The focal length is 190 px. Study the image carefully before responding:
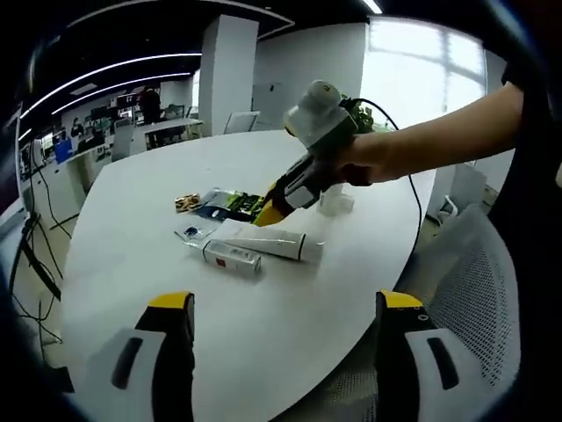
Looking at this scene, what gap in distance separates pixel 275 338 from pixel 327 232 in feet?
0.735

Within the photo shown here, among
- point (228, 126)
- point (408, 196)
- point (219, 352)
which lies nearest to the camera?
point (219, 352)

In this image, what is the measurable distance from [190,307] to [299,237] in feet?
0.749

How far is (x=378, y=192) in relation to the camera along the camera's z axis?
539 mm

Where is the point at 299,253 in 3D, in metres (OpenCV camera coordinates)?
(0.023, 0.067, 0.285)

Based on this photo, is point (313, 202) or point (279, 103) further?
point (279, 103)

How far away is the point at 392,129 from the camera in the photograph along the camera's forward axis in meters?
2.004

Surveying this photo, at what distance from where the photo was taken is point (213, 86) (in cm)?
218.3

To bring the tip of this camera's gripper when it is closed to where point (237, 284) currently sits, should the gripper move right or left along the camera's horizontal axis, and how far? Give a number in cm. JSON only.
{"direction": "left", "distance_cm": 6.4}

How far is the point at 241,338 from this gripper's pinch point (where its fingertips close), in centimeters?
11.9

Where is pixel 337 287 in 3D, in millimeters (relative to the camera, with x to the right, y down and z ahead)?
(76, 112, 246)

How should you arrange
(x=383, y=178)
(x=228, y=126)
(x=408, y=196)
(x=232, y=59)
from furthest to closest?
(x=232, y=59) > (x=228, y=126) > (x=408, y=196) > (x=383, y=178)

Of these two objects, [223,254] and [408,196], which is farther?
[408,196]

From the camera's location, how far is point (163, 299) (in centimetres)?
8.3

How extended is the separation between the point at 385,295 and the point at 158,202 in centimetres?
48.8

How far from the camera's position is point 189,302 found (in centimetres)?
8.8

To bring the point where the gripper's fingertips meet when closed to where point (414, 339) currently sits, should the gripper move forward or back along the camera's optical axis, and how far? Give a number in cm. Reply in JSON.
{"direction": "back", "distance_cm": 7.4}

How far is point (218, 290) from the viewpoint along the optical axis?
22.5 centimetres

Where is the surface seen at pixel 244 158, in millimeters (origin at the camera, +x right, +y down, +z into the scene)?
(-158, -201, 691)

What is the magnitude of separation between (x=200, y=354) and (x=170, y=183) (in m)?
0.485

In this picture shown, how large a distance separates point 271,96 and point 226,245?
3.647 meters

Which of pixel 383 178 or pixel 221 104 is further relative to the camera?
pixel 221 104

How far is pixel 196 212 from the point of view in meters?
0.368

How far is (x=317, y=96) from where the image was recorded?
0.532ft

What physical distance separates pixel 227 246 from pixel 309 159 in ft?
0.565

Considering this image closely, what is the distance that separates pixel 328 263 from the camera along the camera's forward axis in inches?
11.31

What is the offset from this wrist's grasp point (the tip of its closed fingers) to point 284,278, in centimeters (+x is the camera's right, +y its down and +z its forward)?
(0.1, 4.7, 13.2)
